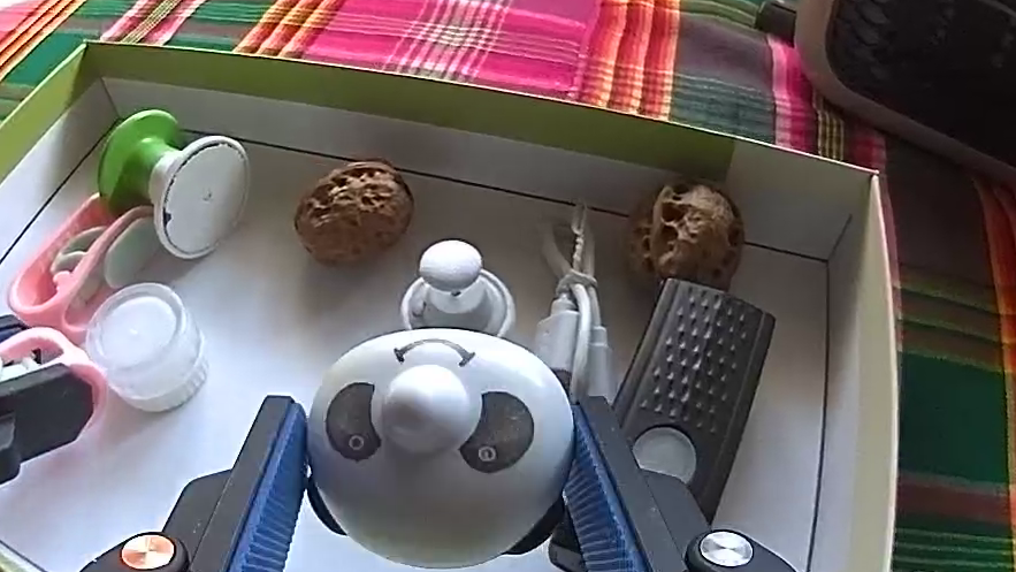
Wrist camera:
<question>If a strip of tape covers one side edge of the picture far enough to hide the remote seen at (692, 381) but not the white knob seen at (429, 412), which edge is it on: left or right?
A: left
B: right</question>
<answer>B</answer>
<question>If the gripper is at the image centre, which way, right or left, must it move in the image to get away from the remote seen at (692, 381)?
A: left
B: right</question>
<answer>A</answer>
